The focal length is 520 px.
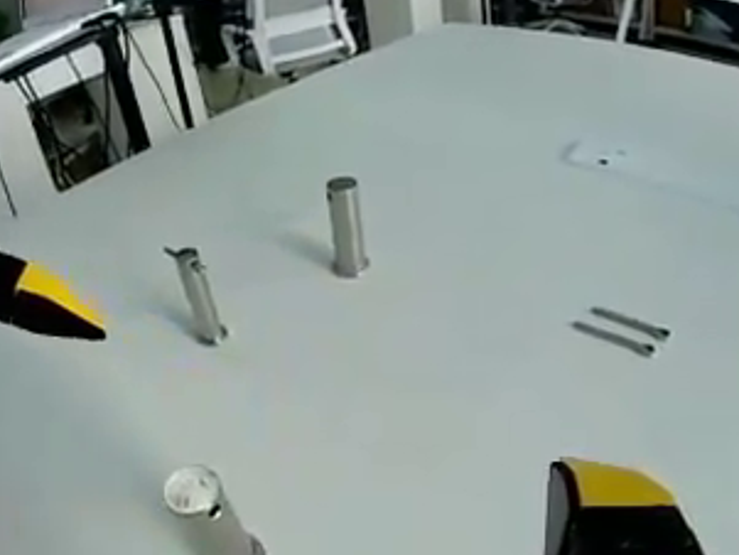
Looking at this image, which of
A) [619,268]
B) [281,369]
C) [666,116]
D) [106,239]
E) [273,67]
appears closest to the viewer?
[281,369]

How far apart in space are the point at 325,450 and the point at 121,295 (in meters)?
0.20

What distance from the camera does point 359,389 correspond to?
26.9 centimetres

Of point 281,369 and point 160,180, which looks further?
point 160,180

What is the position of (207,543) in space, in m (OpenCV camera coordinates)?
(-0.053, 0.098, 0.165)

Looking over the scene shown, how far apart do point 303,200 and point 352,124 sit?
0.18 m

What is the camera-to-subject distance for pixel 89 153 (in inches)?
89.49

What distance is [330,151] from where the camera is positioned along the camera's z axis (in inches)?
20.53

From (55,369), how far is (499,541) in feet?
0.90

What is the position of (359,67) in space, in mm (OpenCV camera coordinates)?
(-5, -331, 785)

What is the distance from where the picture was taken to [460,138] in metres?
0.52

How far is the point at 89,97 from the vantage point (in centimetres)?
206.7

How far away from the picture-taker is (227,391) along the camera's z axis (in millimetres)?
271

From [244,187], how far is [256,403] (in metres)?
0.26

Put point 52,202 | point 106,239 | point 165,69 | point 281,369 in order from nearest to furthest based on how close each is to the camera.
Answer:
point 281,369 < point 106,239 < point 52,202 < point 165,69

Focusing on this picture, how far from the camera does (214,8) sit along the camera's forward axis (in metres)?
3.15

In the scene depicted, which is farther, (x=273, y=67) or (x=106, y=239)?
(x=273, y=67)

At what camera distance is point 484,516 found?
205mm

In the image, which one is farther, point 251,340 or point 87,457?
point 251,340

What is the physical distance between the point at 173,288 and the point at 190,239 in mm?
67

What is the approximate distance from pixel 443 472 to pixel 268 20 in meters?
2.25

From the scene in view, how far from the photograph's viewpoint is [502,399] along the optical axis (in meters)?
0.26

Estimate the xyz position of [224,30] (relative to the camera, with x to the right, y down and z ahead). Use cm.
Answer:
(-63.2, -115.1, 216.5)
